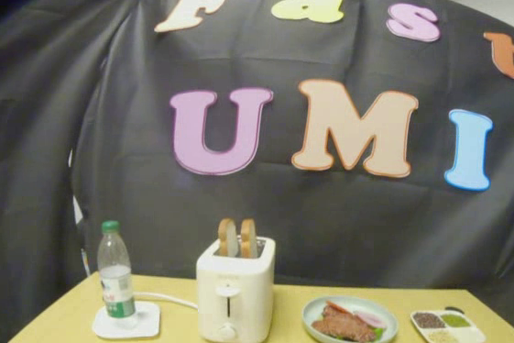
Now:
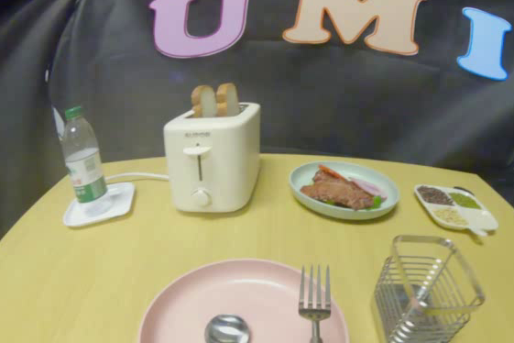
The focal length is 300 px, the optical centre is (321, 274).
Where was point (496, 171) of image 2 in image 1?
[483, 283]
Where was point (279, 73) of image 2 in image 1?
[287, 197]
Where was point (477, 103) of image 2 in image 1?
[464, 218]
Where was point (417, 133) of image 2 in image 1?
[411, 253]
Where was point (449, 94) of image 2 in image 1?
[438, 212]
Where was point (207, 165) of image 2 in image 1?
[235, 305]
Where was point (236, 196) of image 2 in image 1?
[259, 332]
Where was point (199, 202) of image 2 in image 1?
[226, 335]
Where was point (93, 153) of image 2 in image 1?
[127, 273]
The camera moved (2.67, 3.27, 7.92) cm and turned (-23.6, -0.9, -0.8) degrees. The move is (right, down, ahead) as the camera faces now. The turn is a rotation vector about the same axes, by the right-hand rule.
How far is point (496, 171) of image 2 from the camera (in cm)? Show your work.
Match in image 1: (483, 283)
Lens distortion: too large to triangulate
Depth by eye ≈ 77.8 cm
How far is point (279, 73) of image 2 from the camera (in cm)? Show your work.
Match in image 1: (287, 197)
Lens distortion: too large to triangulate
Depth by eye ≈ 57.4 cm
